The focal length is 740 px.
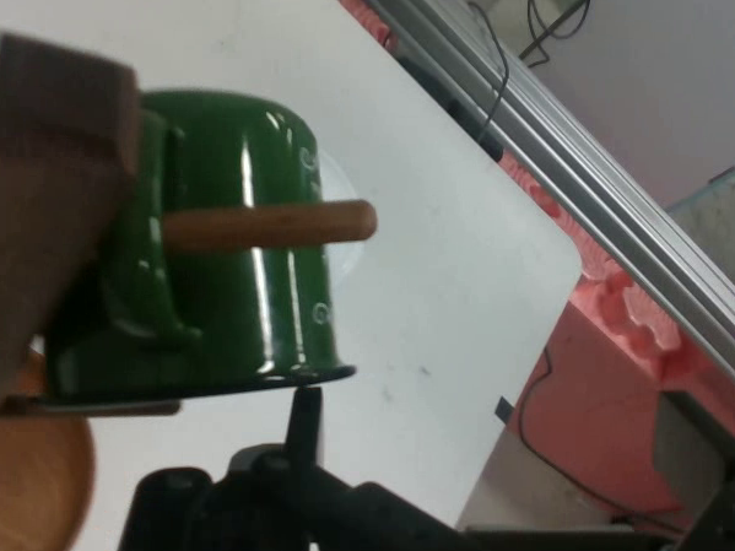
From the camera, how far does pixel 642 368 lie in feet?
3.529

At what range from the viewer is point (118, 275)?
0.159m

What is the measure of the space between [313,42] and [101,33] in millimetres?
179

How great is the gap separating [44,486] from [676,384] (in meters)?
0.914

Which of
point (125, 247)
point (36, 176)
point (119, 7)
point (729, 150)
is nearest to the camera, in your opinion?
point (36, 176)

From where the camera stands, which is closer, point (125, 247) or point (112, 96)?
point (112, 96)

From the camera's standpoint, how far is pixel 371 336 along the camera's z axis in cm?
52.6

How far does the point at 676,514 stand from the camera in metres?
1.248

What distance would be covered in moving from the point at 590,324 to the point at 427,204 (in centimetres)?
53.7

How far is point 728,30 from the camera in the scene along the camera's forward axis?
2.919 ft

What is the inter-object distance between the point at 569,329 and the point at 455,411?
0.593 meters

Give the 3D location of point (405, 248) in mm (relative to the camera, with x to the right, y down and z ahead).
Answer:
(30, -21, 580)

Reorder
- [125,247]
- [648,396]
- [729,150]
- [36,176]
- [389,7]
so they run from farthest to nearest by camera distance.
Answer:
[648,396], [729,150], [389,7], [125,247], [36,176]

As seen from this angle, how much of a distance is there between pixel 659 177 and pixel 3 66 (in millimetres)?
1044

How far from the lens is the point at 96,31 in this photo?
1.690ft

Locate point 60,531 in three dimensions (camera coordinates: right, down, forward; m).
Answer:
(-0.148, 0.124, 0.362)

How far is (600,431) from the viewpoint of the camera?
3.940 feet

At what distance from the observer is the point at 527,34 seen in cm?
102.3

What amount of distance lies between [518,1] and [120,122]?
1.006 meters

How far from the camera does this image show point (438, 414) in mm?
528

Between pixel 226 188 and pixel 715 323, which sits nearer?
pixel 226 188

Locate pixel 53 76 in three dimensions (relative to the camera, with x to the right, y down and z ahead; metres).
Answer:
(-0.049, -0.031, 0.117)

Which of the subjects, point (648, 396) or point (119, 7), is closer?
point (119, 7)
